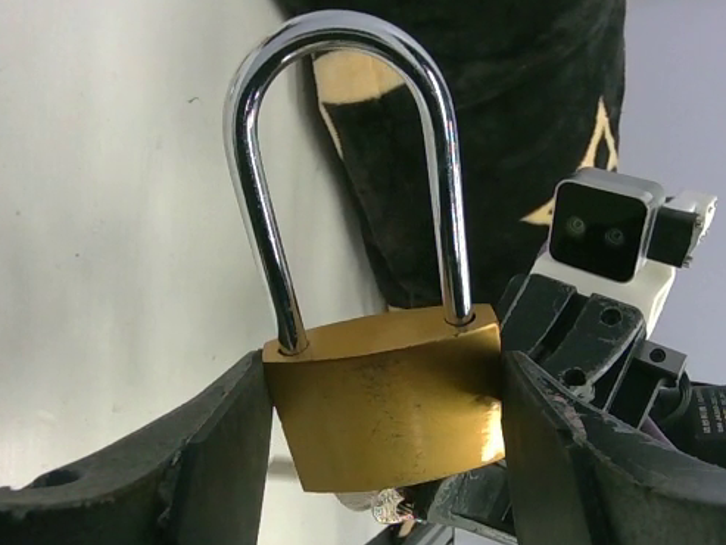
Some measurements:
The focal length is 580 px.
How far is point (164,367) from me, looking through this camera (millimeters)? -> 282
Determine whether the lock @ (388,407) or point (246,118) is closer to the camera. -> point (246,118)
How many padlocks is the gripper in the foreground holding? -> Just one
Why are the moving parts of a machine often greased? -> Grease reduces friction and wear between parts that rub together.
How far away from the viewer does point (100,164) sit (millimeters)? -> 250
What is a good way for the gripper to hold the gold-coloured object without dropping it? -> Grip the flat sides of its body firmly
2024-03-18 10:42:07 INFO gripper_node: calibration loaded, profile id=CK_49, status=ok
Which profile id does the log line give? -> The profile id in the log line is CK_49.
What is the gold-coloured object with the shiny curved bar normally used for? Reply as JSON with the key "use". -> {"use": "securing things such as doors, gates or lockers"}
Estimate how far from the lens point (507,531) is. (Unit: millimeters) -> 184
